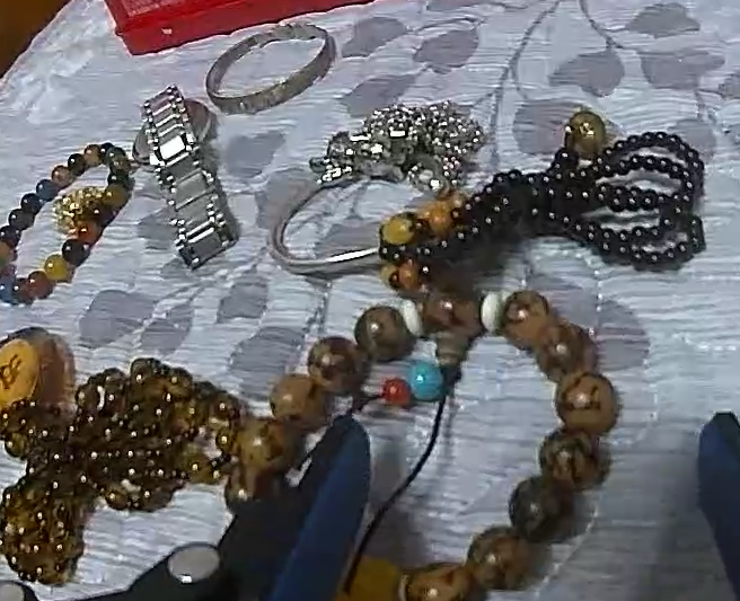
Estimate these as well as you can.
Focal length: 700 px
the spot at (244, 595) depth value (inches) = 3.0
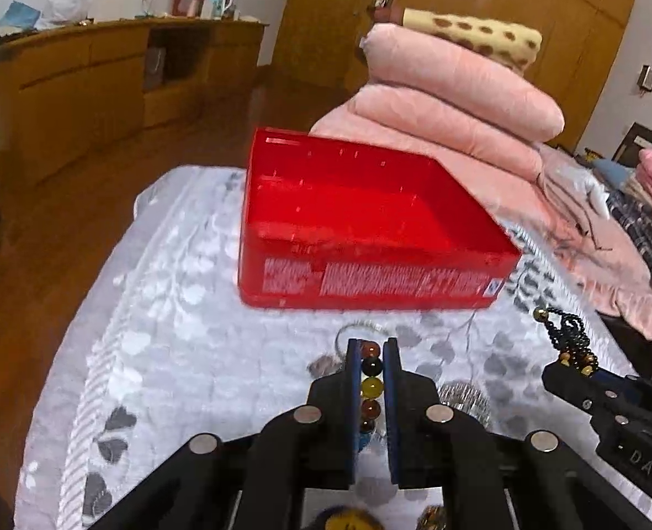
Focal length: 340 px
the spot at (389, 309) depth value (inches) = 11.1
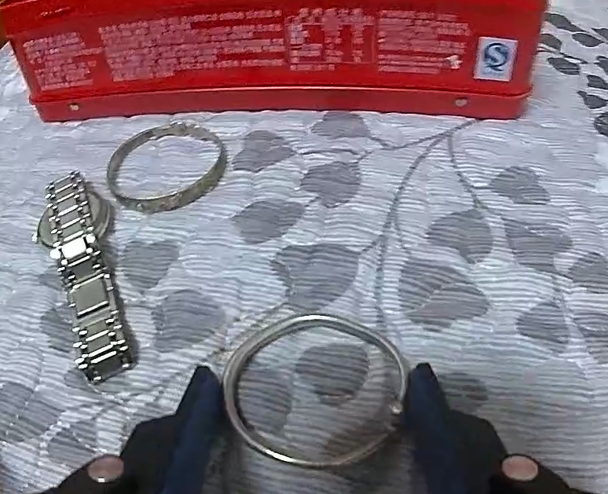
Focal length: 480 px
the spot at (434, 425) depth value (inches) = 3.4
